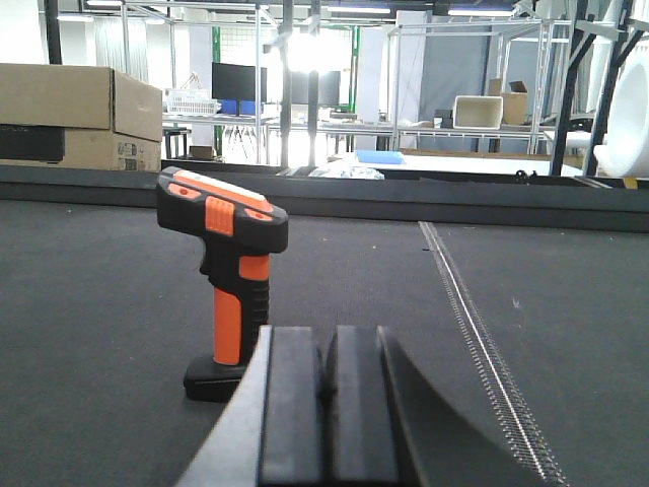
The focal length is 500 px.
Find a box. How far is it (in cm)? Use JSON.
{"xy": [53, 95], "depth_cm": 109.0}
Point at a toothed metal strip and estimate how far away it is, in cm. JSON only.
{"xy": [523, 436], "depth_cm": 38.6}
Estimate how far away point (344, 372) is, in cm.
9.8
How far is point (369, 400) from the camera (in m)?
0.09
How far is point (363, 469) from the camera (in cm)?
7.8
